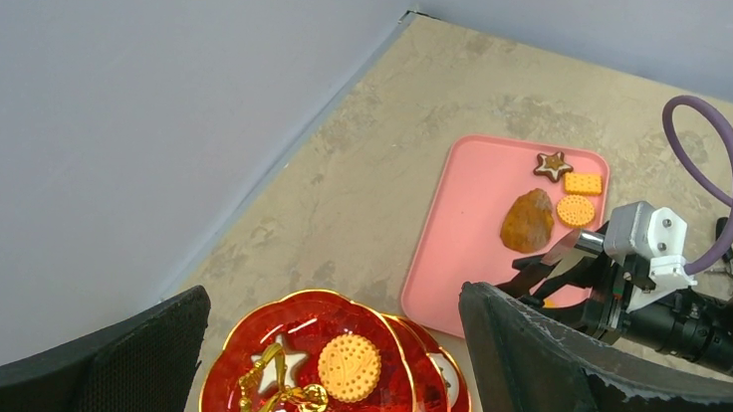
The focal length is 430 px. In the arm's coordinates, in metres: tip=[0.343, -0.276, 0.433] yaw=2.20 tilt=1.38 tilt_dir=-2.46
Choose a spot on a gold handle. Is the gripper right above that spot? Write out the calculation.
Gold handle: at (309, 397)
Going straight down, the gripper lands at: (411, 384)
Offset right in the image: about -0.074 m
Offset up in the image: about -0.006 m
Image right, in the arm's axes = (cos(yaw), sin(yaw)) = (cos(2.20), sin(2.20)) = (-0.589, 0.808)
Image up, in the arm's axes = (-sin(yaw), cos(yaw)) = (-0.808, -0.589)
Move = offset right * image right + offset up * image up = -0.074 * (-0.589, 0.808) + (-0.006) * (-0.808, -0.589) = (0.048, -0.056) m
Goal = tip + move = (0.343, -0.276) + (0.048, -0.056) = (0.391, -0.332) m
Length of the move = sqrt(0.048^2 + (-0.056)^2) = 0.074 m
Lined up (within 0.02 m)? 0.074 >= 0.02, so no
